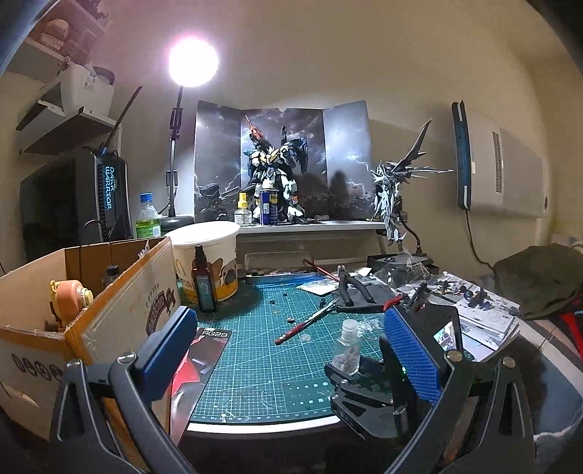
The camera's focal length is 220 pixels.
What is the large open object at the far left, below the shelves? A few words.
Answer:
An open cardboard box
farther from camera: the cardboard box at (120,303) or the spot at (219,251)? Return JSON.
Answer:
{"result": "spot at (219,251)"}
Camera-wise, the spot at (204,281) or the spot at (204,350), which is closer? Return JSON.
Answer:
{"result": "spot at (204,350)"}
How much is the distance from the spot at (219,251) to the spot at (204,350), in cm? Return JSON.
Answer:
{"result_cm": 19}
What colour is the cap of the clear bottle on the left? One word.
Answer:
Blue
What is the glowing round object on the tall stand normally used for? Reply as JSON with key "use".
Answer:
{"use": "lighting the area"}
Say how far the cardboard box at (120,303) is from the spot at (204,281). Use cm. Return JSON.
Answer:
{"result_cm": 25}
